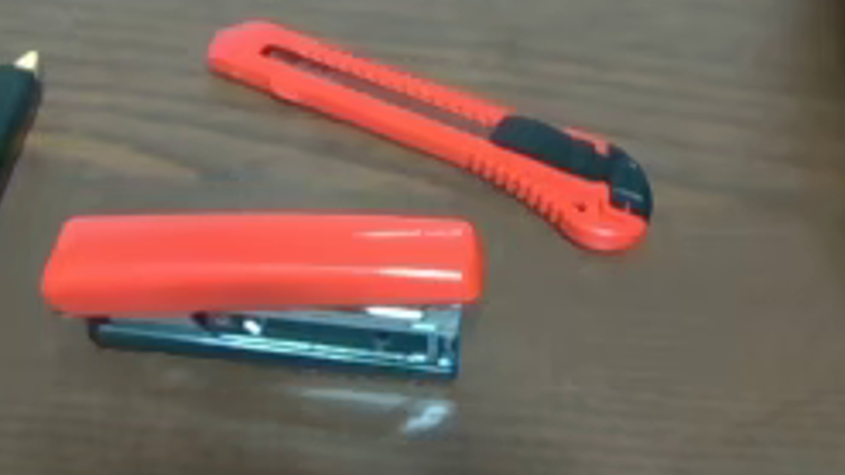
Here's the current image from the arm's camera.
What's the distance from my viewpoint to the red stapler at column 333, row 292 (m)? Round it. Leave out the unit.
0.25
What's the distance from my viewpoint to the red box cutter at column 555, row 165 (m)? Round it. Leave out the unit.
0.32
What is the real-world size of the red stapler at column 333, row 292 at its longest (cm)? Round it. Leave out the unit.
10
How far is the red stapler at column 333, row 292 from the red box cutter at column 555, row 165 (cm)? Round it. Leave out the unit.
9
